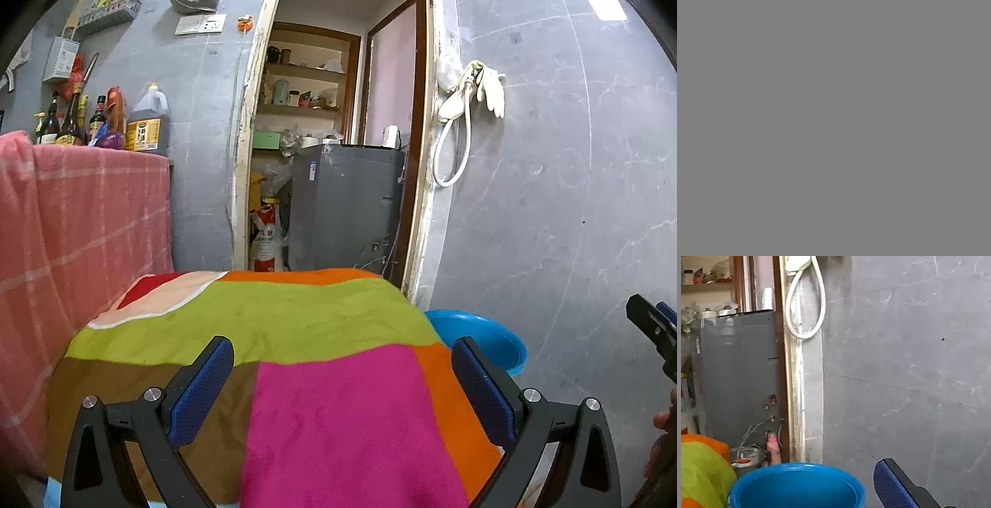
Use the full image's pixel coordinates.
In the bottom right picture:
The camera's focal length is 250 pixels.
1000 mm: is the point at 713,273 farther than that from the camera?
Answer: Yes.
If I'm looking through this camera, how far away is the doorway @ 703,311? Give it in mm. Just the number.
Answer: 1866
Next: depth of the point at 782,324 minus depth of the point at 956,269. Give it in mm. Just the number.
Answer: 541
The point at 862,260 or the point at 956,431, which one's closer?
Answer: point at 956,431
I need to know if the point at 922,267 is closer than 300 mm to the camera.
Answer: No.
Please tell me the depth of the point at 796,504 as seen from the camera. Give it in mm. Just the number.
Answer: 574
Judging from the image, how far is the point at 956,431 from the doorway @ 703,311? Give it in mm. Just the number.
Answer: 2057
